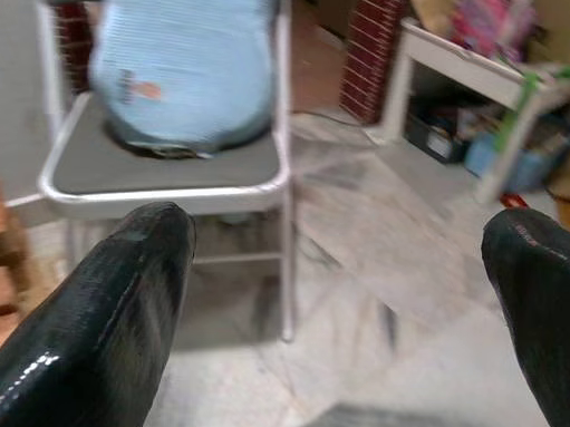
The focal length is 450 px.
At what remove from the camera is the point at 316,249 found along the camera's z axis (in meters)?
1.17

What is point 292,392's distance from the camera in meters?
0.90

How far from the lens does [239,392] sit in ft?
2.92

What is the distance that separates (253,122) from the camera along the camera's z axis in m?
0.76

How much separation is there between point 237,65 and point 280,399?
625mm

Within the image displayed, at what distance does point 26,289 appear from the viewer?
3.328 ft

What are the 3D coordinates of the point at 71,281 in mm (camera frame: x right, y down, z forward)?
(-31, 10, 67)

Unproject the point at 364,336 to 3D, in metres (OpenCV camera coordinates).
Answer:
(0.173, 0.270, 0.997)

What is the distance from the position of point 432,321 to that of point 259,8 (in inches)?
29.96

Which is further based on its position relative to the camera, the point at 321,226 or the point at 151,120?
the point at 321,226

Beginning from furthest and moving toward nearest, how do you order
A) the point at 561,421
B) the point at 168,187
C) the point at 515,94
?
the point at 515,94
the point at 168,187
the point at 561,421

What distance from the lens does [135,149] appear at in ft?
2.52

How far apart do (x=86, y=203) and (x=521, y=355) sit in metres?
0.69

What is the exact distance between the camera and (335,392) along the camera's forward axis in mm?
902

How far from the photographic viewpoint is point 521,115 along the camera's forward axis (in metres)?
1.15

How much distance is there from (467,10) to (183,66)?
0.89 m

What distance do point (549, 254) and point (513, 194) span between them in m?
1.47

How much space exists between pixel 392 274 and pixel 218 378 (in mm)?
488

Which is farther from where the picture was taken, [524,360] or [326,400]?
[326,400]

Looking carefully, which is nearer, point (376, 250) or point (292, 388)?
point (292, 388)

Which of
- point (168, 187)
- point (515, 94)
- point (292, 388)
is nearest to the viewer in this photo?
point (168, 187)

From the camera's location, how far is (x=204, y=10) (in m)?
0.73

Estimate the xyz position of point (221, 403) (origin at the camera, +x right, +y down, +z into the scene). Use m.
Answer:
(-0.121, 0.360, 0.874)
